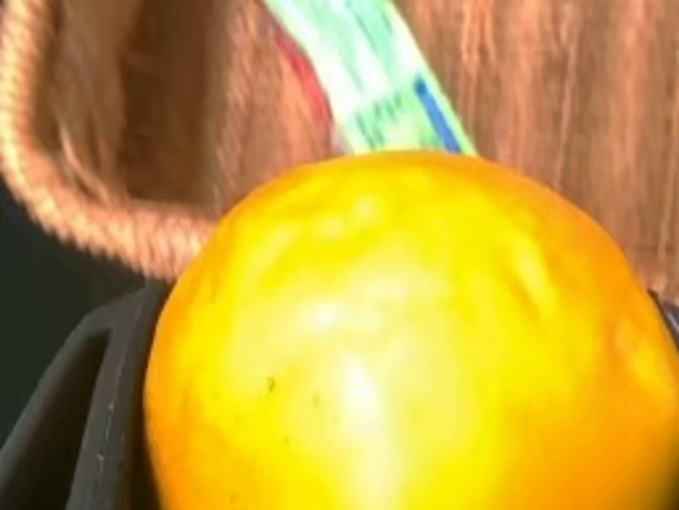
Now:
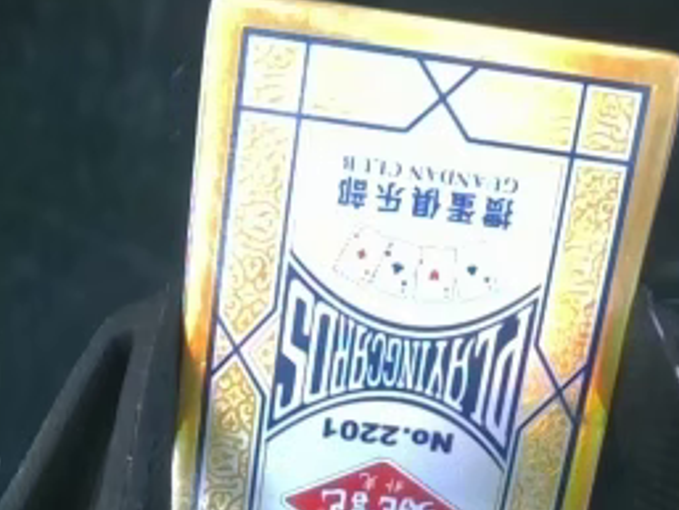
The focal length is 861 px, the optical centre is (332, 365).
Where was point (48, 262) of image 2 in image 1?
out of view
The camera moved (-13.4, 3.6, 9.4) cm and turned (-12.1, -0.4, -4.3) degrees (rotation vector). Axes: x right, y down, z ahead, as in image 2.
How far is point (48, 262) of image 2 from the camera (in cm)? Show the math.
Match in image 1: out of view, so can't triangulate
Estimated depth ≈ 14.9 cm
